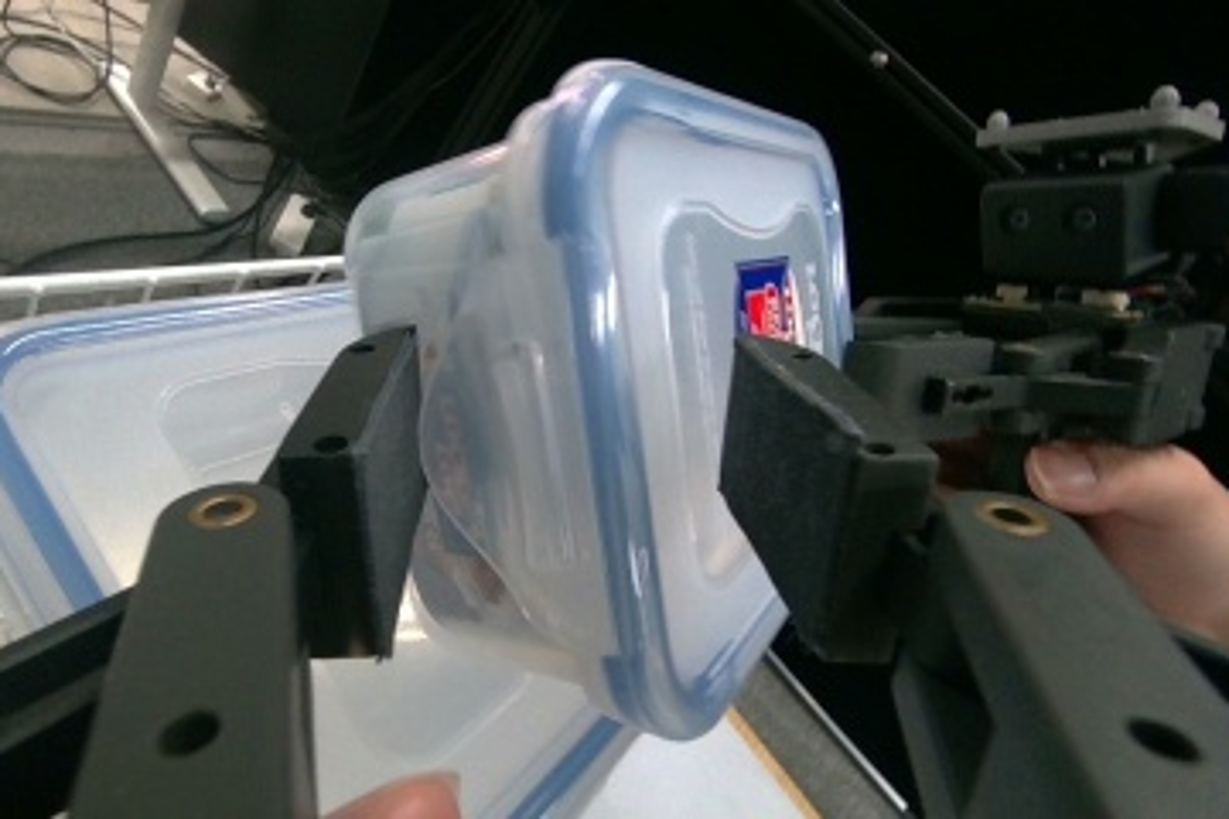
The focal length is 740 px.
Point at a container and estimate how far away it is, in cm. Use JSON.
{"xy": [578, 254], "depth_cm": 9.9}
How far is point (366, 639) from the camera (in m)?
0.086
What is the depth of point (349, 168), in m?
1.717
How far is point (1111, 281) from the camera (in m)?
0.212
